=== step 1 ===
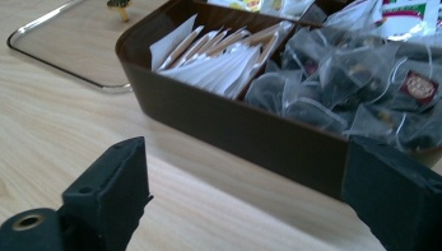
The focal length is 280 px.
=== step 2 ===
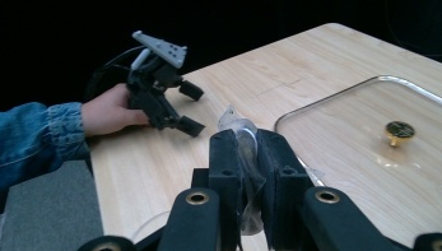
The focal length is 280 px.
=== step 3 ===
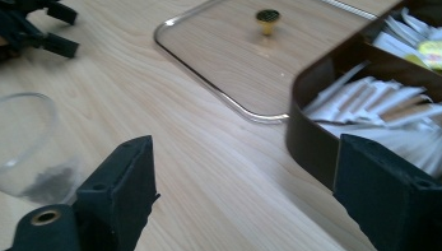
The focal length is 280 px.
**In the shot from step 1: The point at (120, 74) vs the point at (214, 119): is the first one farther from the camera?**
yes

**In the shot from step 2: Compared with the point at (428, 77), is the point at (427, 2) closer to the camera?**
no

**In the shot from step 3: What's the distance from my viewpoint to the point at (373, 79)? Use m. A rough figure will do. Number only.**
0.27

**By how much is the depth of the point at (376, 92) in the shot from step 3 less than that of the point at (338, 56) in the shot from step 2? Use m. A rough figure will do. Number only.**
0.29

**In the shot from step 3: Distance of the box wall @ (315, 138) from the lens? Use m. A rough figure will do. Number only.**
0.21

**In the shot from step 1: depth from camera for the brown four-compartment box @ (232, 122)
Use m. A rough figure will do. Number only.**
0.19

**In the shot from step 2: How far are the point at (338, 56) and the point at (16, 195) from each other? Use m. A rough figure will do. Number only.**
1.48

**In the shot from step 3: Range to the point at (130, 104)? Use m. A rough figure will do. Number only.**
0.32

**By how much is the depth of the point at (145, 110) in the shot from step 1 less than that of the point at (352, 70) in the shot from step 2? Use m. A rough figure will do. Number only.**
0.25

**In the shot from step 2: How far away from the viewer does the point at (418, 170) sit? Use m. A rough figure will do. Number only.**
0.33

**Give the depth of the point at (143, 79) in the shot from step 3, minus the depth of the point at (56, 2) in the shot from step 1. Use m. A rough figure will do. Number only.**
-0.12

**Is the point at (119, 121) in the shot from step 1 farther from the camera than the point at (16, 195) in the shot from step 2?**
no

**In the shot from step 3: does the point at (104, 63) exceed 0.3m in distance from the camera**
yes

